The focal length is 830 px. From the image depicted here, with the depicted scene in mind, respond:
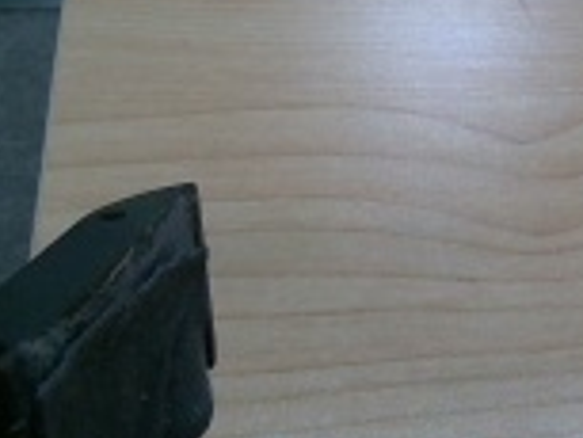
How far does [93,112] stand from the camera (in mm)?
169

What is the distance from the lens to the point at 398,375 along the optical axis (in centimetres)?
13.1

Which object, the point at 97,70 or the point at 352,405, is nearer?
the point at 352,405

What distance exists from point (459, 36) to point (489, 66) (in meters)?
0.01

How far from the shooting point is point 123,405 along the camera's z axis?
80 mm

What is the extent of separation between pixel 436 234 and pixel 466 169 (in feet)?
0.06

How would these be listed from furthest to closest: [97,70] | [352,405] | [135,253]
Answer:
1. [97,70]
2. [352,405]
3. [135,253]

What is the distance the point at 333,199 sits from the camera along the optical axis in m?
0.16

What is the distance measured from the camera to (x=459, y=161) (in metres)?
0.16

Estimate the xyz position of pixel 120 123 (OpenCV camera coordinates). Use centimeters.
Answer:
(-3.1, -1.8, 16.7)

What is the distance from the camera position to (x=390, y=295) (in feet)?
0.46

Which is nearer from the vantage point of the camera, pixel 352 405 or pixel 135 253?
pixel 135 253

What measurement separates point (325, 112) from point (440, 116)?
2.4 cm

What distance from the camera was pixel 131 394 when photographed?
0.266 feet

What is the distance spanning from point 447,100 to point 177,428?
106 millimetres

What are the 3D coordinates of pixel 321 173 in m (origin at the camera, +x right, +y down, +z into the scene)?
(0.006, -0.009, 0.160)

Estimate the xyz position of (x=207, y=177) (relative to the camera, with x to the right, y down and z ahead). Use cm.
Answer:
(-1.4, -0.8, 15.9)

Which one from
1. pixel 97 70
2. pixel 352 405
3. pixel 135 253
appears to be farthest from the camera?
pixel 97 70

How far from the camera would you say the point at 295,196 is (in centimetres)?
15.6

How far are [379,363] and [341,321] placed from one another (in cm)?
1.0

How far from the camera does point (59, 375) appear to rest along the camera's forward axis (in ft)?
0.23

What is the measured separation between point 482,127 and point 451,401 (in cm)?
6.6
